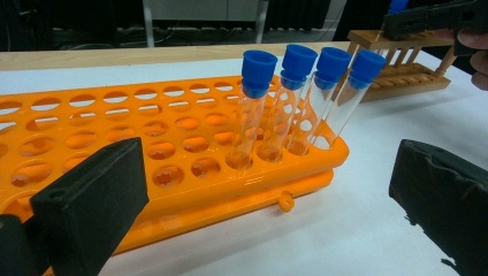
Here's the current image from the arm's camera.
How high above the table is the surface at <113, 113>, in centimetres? Its height is 4.6 cm.
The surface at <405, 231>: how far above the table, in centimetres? It's 0.0 cm up.
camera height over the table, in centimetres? It's 16.7 cm up.
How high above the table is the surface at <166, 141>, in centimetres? Its height is 4.8 cm.
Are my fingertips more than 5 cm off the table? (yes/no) Yes.
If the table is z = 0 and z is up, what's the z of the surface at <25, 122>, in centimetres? It's 4.8 cm up.
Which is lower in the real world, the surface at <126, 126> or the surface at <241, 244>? It's the surface at <241, 244>.
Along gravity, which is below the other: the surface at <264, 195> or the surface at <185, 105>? It's the surface at <264, 195>.
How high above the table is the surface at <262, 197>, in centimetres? Its height is 2.2 cm.
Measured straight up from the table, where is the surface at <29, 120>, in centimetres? It's 4.8 cm up.
